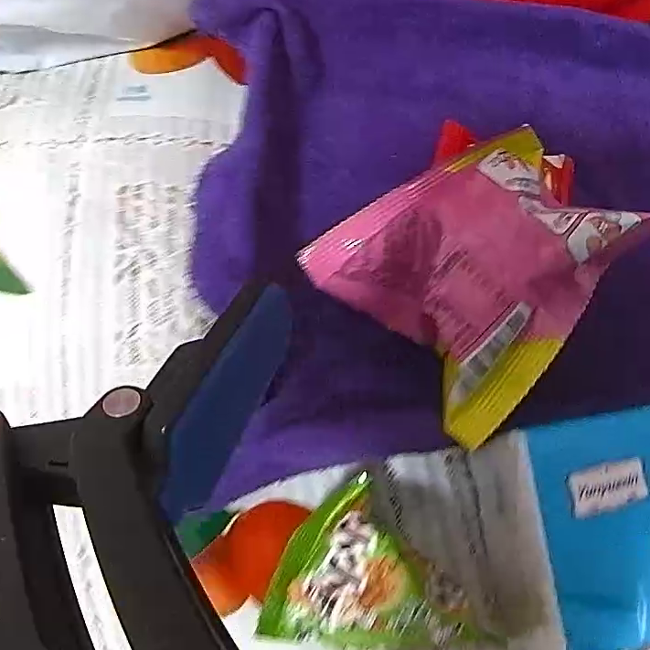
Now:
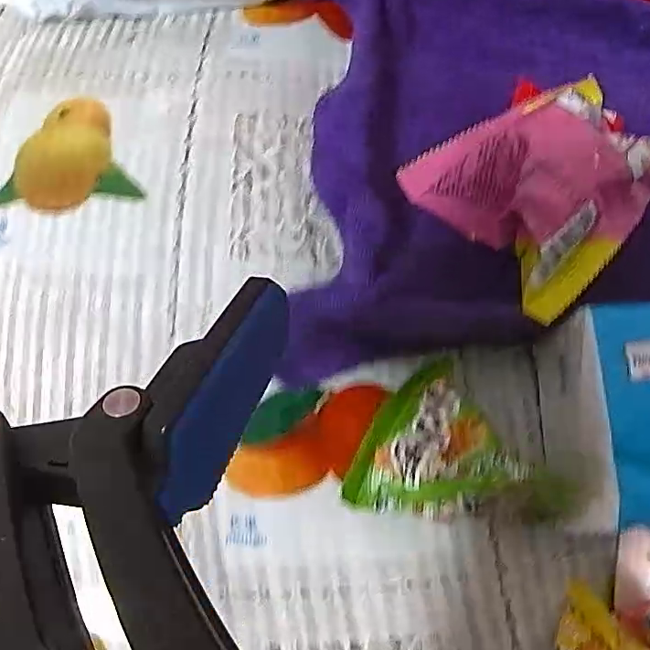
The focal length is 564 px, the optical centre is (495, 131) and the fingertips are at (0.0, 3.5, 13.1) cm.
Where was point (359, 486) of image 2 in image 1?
[275, 620]
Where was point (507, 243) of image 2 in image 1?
[428, 341]
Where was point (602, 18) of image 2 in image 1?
[549, 37]
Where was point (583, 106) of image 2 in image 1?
[513, 171]
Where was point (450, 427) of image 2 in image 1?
[366, 567]
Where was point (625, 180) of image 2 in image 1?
[566, 268]
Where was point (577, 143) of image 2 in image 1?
[502, 226]
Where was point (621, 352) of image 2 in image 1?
[563, 484]
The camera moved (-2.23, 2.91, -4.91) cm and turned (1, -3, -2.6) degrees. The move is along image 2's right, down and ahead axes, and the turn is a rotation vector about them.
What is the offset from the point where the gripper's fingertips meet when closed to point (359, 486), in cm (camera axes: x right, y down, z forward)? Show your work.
Match in image 1: (275, 620)
Lens distortion: too large to triangulate
Depth: about 17.0 cm
Right of the camera: about -4.9 cm
Down from the camera: about 12.8 cm
From the fingertips = (right, down, depth) - fingertips = (-4.9, 12.8, 17.0) - (0.0, 3.5, 13.1) = (-4.9, 9.3, 3.9) cm
Between the fingers? no
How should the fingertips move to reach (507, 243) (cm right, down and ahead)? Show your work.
Match in image 1: (428, 341)
Lens distortion: small
With the camera's turn undone = (428, 341) rotated by (-1, 3, 2.6) degrees = (448, 349)
Parallax in y = 349 - 243 = 106 px
Pixels from centre = 349 - 131 = 218 px
Depth = (focal length * move down - pixels from centre * move ahead) / parallax = (564 * 2.91 - 218 * (-4.91)) / 106 = (1641.24 - (-1070.38)) / 106 = 2711.62 / 106 = 25.6 cm
Right of the camera = (x - centre x) * depth / focal length = (507 - 495) * 25.6 / 564 = 0.5 cm
Down from the camera = (y - centre y) * depth / focal length = (243 - 131) * 25.6 / 564 = 5.1 cm
From the fingertips = (right, down, depth) - fingertips = (0.5, 5.1, 25.6) - (0.0, 3.5, 13.1) = (0.5, 1.6, 12.5) cm
Between the fingers? no
